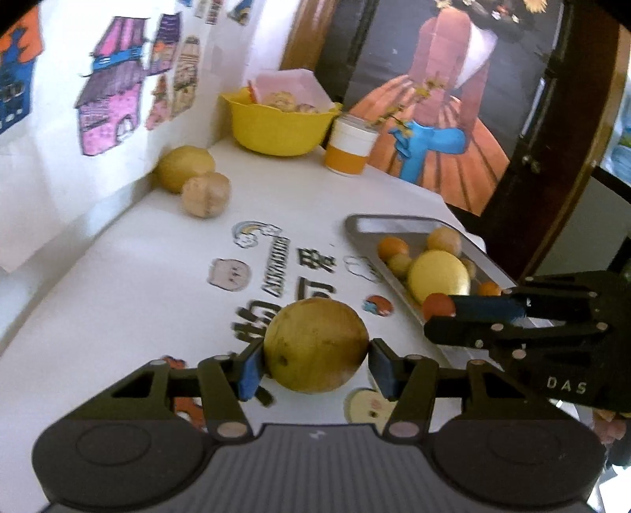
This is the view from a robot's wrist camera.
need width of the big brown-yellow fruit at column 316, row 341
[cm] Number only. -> 5.0
